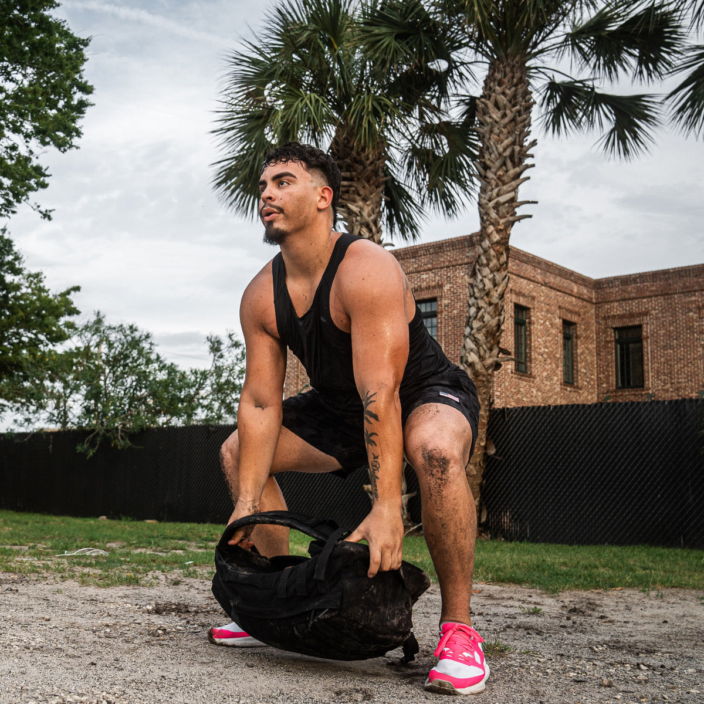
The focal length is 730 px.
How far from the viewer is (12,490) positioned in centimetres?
1691

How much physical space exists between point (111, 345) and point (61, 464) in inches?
127

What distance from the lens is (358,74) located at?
9984 mm

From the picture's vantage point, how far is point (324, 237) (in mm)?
2752

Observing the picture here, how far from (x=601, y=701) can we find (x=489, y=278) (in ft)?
24.5

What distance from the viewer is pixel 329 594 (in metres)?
2.13

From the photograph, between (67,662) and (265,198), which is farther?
(265,198)

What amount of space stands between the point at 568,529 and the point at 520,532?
2.11 ft

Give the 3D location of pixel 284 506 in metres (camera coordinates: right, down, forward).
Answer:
(-0.28, 0.64, 3.03)

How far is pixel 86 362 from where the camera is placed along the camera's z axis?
14781 millimetres

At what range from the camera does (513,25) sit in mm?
9242

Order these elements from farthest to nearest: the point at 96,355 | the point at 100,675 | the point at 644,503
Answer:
the point at 96,355 > the point at 644,503 > the point at 100,675

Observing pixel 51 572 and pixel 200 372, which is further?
pixel 200 372

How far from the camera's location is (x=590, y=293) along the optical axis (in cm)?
2142

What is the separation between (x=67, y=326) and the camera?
49.9 feet

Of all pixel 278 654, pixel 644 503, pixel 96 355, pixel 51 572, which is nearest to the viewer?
pixel 278 654

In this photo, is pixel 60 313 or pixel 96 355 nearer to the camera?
pixel 96 355

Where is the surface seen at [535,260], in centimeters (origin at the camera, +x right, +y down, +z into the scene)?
(482, -241, 1916)

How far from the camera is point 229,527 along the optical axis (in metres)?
2.50

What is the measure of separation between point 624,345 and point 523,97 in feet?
44.0

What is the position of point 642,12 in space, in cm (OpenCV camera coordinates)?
(379, -443, 954)

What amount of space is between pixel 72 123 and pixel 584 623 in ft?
46.1

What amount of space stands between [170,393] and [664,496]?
31.3ft
